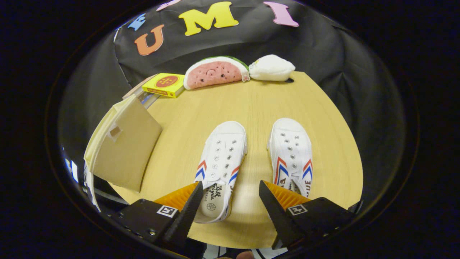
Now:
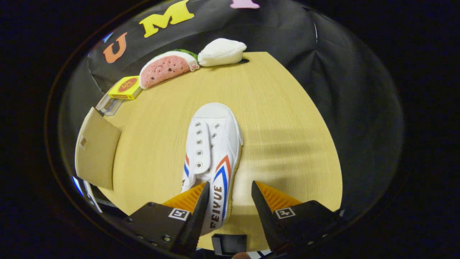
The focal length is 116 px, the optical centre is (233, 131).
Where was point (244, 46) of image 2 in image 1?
[293, 67]
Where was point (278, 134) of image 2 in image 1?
[329, 146]
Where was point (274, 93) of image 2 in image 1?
[321, 114]
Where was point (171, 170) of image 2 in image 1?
[249, 172]
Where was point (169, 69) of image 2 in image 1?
[222, 75]
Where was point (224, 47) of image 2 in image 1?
[278, 65]
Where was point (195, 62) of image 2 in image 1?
[247, 73]
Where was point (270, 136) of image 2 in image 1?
[324, 147]
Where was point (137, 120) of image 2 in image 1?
[186, 119]
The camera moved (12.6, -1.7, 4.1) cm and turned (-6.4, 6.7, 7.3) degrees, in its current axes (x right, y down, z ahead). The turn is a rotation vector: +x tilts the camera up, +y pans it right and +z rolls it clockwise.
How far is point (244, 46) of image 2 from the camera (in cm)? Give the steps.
Match in image 1: (293, 67)
Lens distortion: too large to triangulate
Depth by eye ≈ 30.3 cm
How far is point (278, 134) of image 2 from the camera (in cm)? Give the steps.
Match in image 1: (329, 146)
Lens distortion: too large to triangulate
Depth by eye ≈ 18.6 cm
